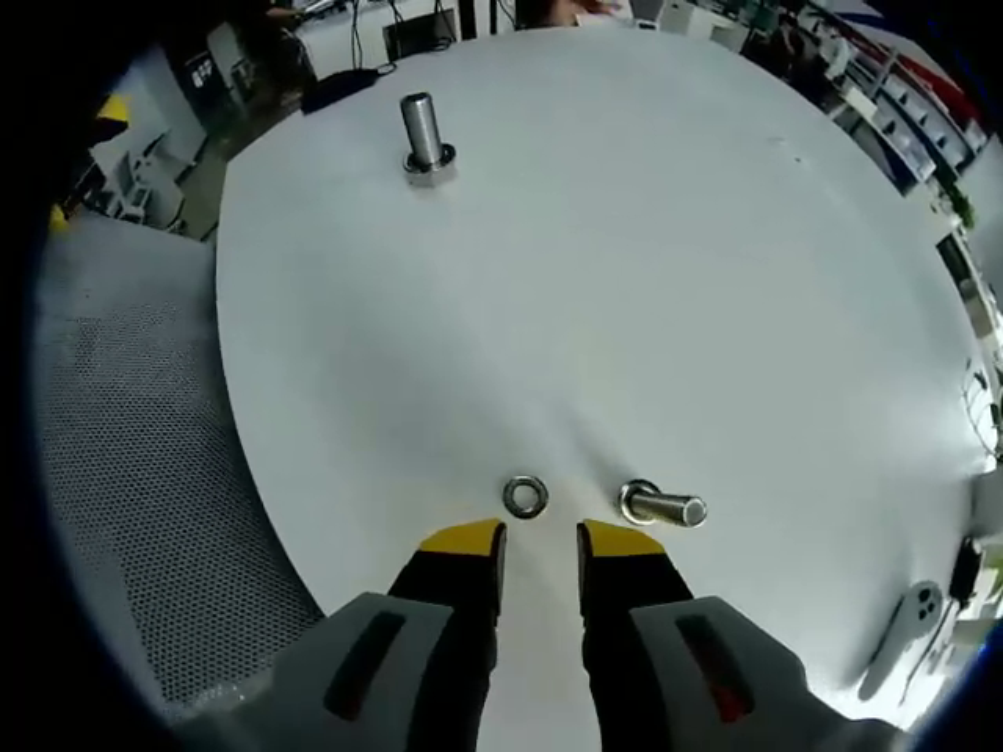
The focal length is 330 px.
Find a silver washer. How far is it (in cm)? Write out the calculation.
Location: (521, 481)
Endpoints: (503, 498), (547, 498)
Size in pixels = 547 - 503 = 44 px
Actual size ≈ 1.9 cm
Distance = focal length × actual size / size in pixels = 330 × 1.9 / 44 = 14.2 cm
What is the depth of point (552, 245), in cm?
17.8
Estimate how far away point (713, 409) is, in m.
0.151
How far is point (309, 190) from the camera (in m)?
0.202
